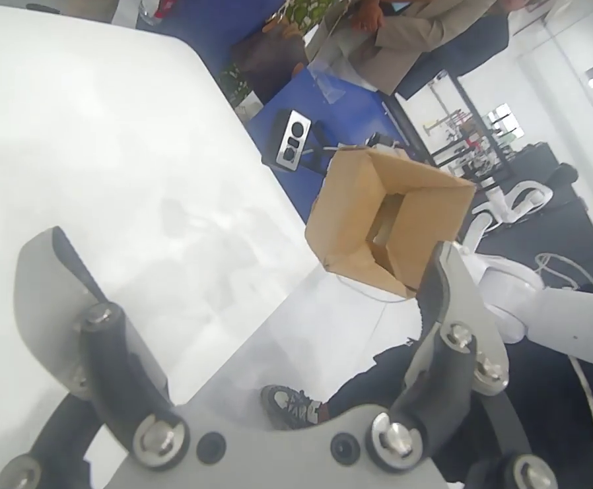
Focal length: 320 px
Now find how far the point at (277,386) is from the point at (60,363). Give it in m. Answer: 1.333 m.
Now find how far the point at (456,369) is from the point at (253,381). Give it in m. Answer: 1.331 m.
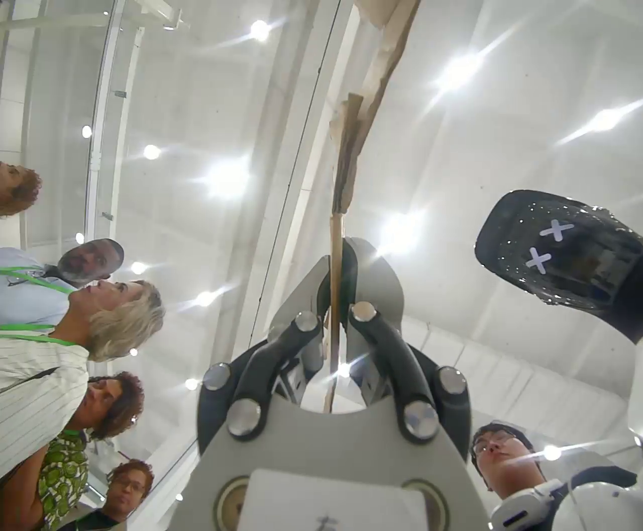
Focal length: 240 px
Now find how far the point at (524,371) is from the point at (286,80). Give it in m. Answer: 6.687 m.
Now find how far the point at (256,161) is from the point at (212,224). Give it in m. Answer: 1.382 m.
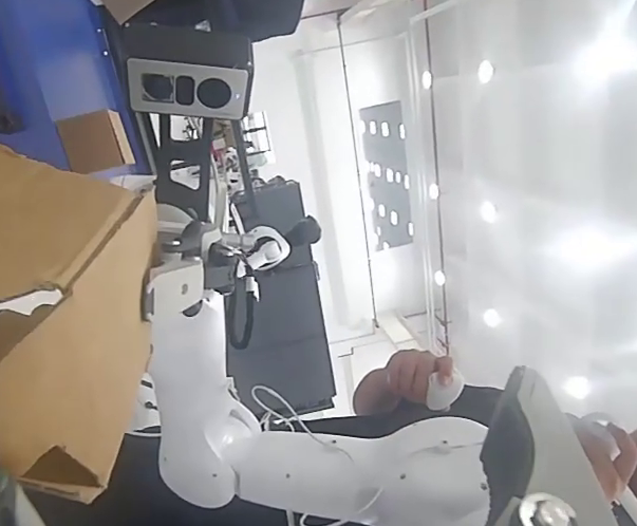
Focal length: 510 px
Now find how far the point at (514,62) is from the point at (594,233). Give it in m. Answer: 2.232 m.
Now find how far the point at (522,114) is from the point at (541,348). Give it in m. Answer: 2.715 m.
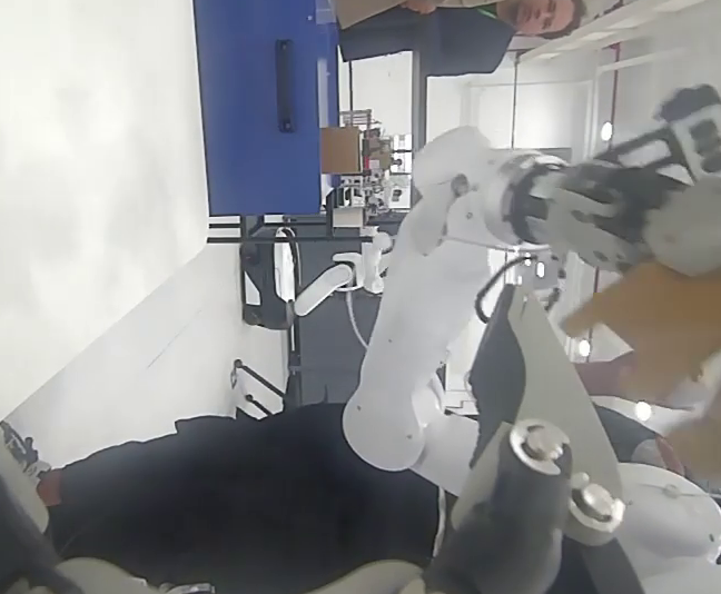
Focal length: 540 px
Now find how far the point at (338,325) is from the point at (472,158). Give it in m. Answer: 3.557 m.
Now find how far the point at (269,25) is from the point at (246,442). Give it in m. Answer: 0.714 m.
